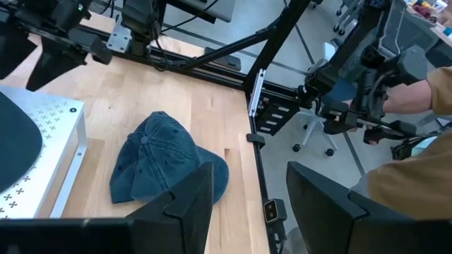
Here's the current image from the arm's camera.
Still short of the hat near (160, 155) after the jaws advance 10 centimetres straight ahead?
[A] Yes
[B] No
A
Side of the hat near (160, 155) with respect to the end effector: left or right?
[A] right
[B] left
B
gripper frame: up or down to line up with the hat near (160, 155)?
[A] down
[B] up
A
